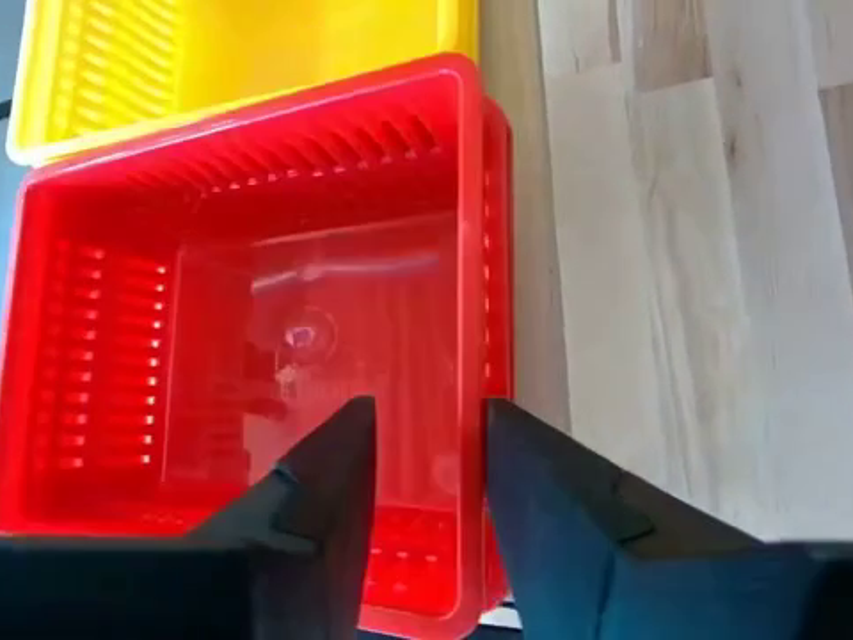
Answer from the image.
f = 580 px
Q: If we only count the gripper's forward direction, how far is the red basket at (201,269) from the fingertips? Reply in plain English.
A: Looks like 5.3 inches.
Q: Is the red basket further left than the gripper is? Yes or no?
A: yes
